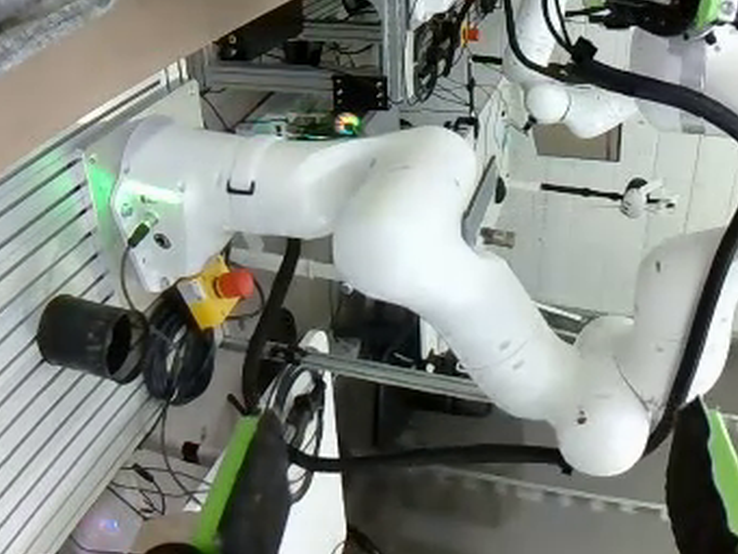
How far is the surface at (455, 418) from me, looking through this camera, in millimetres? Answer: 3464 mm
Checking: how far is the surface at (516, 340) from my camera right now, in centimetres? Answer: 77.5 cm
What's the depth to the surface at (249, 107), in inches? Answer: 99.6 in
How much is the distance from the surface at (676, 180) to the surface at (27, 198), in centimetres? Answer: 326.2 cm
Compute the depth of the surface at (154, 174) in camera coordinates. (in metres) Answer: 0.874 m
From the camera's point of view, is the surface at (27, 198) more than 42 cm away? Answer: Yes
